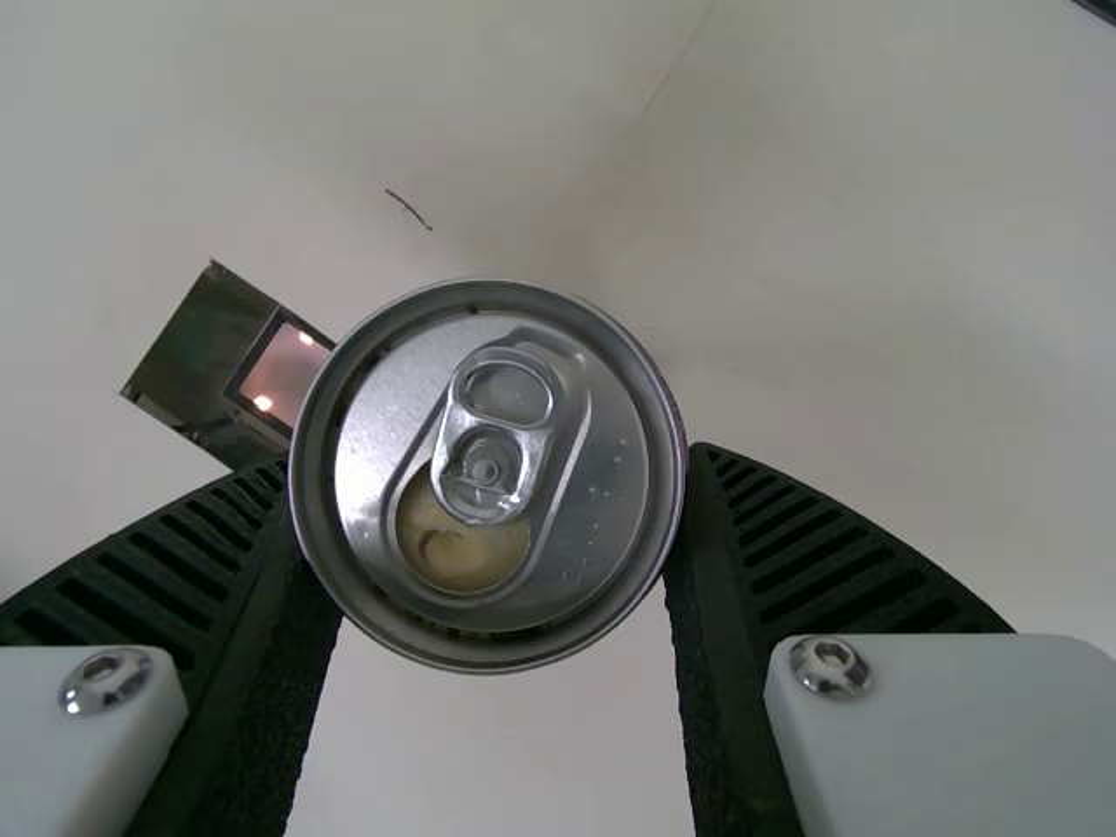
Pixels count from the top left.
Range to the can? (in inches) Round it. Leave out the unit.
4
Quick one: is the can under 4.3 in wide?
yes
